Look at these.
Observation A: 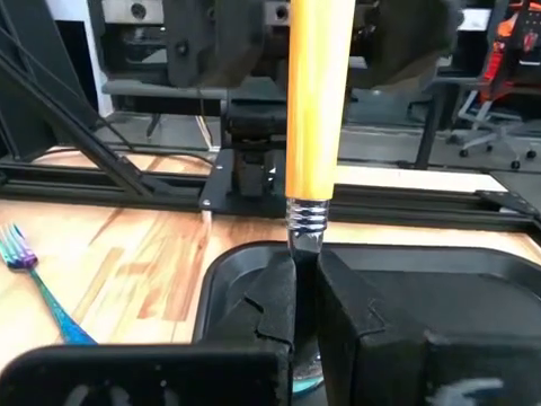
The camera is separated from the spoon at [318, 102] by 9 cm.
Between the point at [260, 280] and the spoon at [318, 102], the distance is 4 cm.
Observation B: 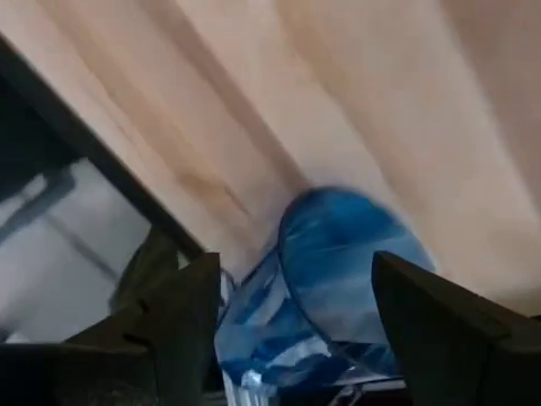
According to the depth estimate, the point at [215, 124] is 19 cm from the camera.
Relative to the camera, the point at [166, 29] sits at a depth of 17 cm.
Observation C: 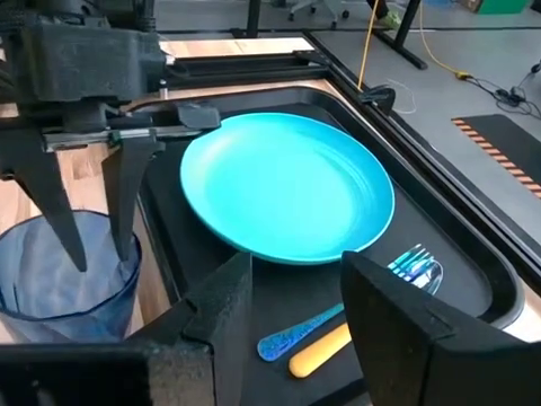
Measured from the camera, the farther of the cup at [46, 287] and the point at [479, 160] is the point at [479, 160].
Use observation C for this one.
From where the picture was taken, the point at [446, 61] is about 307 cm away.
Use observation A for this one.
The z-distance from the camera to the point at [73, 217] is 44 cm.
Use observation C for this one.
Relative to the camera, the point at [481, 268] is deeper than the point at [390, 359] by 34 cm.
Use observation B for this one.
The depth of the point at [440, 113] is 16 cm.
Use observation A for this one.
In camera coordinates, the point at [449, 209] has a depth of 49 cm.
